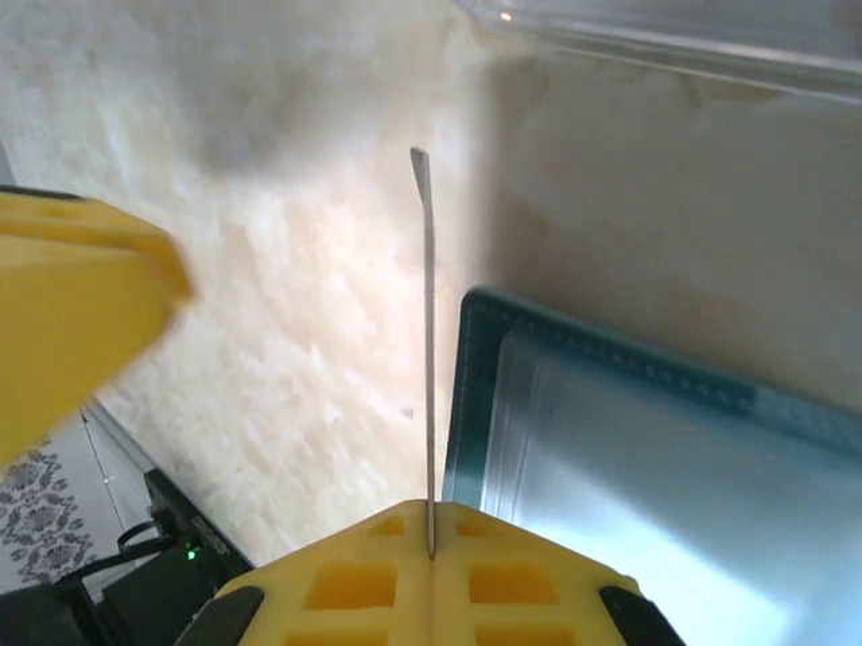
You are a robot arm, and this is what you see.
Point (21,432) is 9 centimetres above the table.
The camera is 9 centimetres above the table.
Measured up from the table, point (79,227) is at 6 centimetres.
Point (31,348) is 8 centimetres above the table.
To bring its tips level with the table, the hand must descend 4 centimetres.
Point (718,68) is 0 centimetres above the table.
